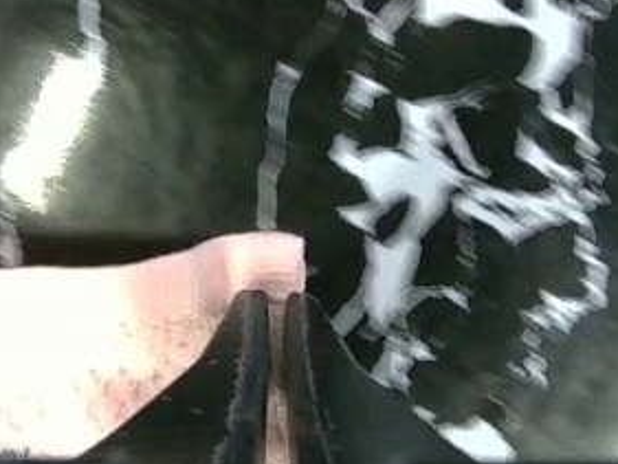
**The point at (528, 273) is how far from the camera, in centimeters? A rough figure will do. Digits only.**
15

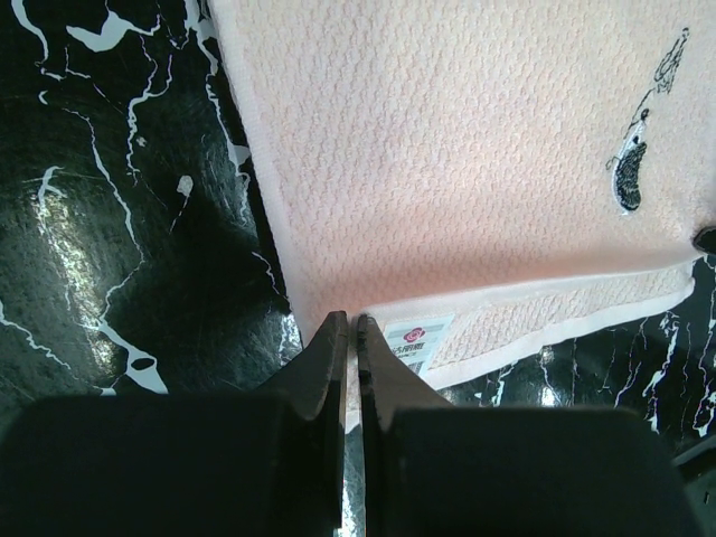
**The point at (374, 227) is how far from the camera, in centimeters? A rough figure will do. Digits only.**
17

